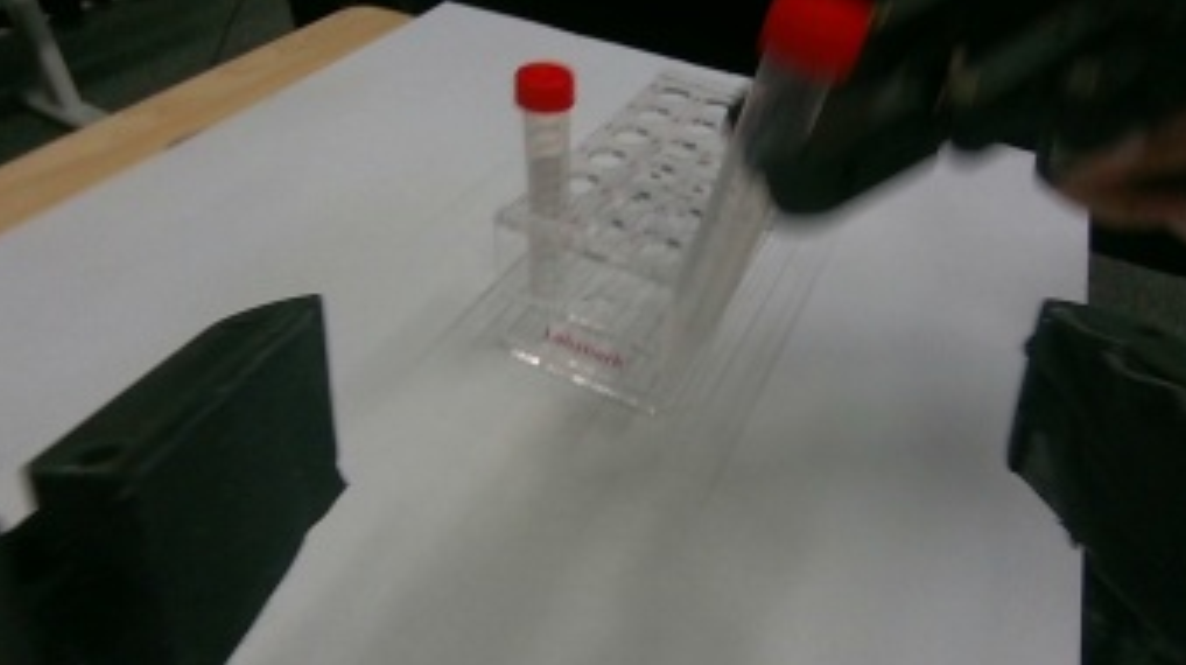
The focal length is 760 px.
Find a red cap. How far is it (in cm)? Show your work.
Pixel: (816, 29)
Endpoints: (775, 4), (860, 46)
Apparent size = sqrt((860 - 775)^2 + (46 - 4)^2) = 95 px
Physical size ≈ 2.0 cm
Depth = focal length * physical size / apparent size = 760 * 2.0 / 95 = 16.0 cm
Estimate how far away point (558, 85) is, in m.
0.258
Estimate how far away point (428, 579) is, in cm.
25.5
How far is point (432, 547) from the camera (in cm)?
26.4
